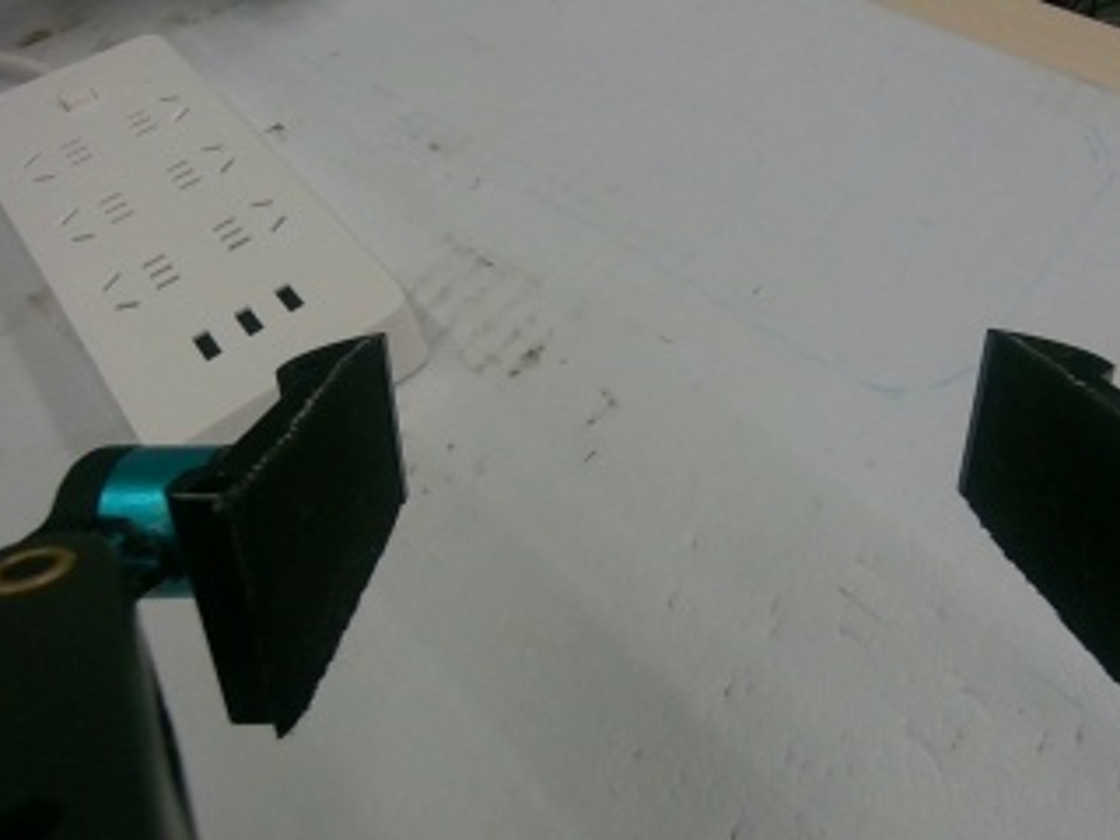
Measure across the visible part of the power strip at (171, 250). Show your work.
Real span ~ 8.4 cm
Edges: (68, 311), (295, 178)
Apparent span = sqrt((295 - 68)**2 + (311 - 178)**2) = 263 px
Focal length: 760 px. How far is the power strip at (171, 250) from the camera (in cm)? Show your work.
Distance from the camera = focal length * real span / apparent span = 760 * 8.4 / 263 = 24.3 cm
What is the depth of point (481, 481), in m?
0.23
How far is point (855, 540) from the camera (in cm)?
21.7
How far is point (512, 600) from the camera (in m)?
0.21
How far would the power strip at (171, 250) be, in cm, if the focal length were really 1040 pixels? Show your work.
Distance from the camera = focal length * real span / apparent span = 1040 * 8.4 / 263 = 33.2 cm
